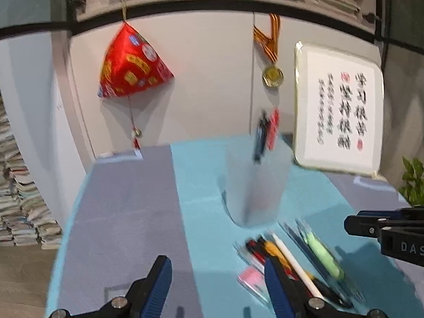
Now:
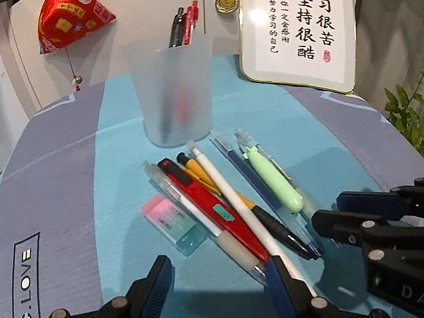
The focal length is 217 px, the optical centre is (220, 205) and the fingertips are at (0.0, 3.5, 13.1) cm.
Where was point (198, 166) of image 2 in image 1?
[276, 247]
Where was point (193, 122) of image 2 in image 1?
[270, 212]
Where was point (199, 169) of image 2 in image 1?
[275, 250]
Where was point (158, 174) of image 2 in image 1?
[247, 251]
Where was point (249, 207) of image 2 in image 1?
[310, 278]
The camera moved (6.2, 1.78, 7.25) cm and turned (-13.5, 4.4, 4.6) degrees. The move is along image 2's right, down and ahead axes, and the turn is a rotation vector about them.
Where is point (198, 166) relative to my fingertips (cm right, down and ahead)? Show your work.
In image 1: (276, 247)
Lens distortion: small
Corrected for the turn = (276, 247) rotated by (13.5, -4.4, -4.6) degrees = (259, 191)
Shift in x = 259 - 198 = 61 px
Pixels from centre = 259 - 220 = 39 px
Depth = (focal length * move right - pixels from centre * move ahead) / shift = (217 * 6.2 - 39 * 7.25) / 61 = (1345.4 - 282.75) / 61 = 1062.65 / 61 = 17.4 cm
Right of the camera: about -1.8 cm
Down from the camera: about -3.3 cm
Offset = (right, down, depth) - fingertips = (-1.8, -3.3, 17.4) - (0.0, 3.5, 13.1) = (-1.8, -6.8, 4.3) cm
Is that point where the fingertips would close? no
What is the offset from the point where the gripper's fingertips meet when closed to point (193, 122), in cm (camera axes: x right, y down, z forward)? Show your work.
In image 1: (270, 212)
Lens distortion: small
Corrected for the turn = (270, 212) rotated by (13.5, -4.4, -4.6) degrees = (252, 157)
Shift in x = 252 - 193 = 59 px
Pixels from centre = 252 - 220 = 32 px
Depth = (focal length * move right - pixels from centre * move ahead) / shift = (217 * 6.2 - 32 * 7.25) / 59 = (1345.4 - 232) / 59 = 1113.4 / 59 = 18.9 cm
Right of the camera: about -2.6 cm
Down from the camera: about -7.7 cm
Offset = (right, down, depth) - fingertips = (-2.6, -7.7, 18.9) - (0.0, 3.5, 13.1) = (-2.6, -11.2, 5.8) cm
Is that point where the fingertips would close? no
